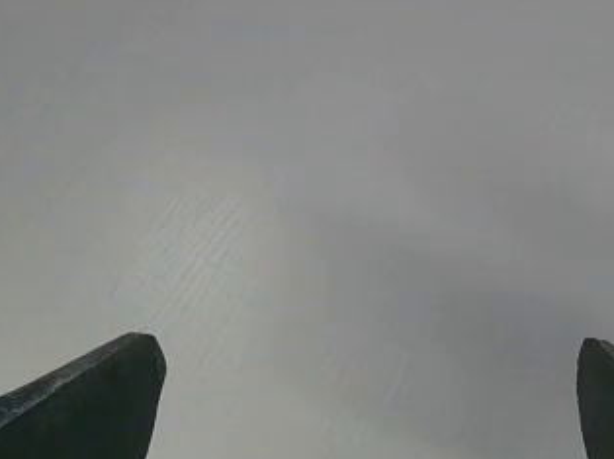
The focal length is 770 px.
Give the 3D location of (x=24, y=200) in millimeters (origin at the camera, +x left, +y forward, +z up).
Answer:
(134, 384, 14)

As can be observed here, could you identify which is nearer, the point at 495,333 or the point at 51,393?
the point at 51,393

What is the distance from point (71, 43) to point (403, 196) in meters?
0.190

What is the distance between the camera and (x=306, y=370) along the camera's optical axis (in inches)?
14.33

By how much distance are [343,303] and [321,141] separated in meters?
0.089

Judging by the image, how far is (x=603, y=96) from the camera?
0.434 meters

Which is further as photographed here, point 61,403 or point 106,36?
point 106,36

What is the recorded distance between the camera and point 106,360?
0.131 meters

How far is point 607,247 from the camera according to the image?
0.400 meters

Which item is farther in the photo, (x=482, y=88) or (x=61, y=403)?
(x=482, y=88)

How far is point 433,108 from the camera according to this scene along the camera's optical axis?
0.422 metres

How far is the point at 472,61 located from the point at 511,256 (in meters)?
0.119

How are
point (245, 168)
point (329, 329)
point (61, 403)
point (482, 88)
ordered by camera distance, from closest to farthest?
point (61, 403), point (329, 329), point (245, 168), point (482, 88)

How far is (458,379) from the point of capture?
14.47 inches

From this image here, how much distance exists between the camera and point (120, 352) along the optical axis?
0.137 meters

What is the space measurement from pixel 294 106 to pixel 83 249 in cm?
13.0

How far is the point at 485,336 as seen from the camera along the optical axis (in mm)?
377

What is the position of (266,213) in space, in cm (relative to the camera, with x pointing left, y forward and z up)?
(1.9, 39.1, 0.8)

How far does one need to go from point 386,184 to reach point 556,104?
115 millimetres

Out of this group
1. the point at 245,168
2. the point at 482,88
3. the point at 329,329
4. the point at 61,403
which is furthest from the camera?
the point at 482,88

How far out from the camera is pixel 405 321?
0.376m

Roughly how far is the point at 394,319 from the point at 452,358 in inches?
1.37

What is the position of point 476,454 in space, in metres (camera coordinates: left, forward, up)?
(-0.081, 0.355, -0.107)
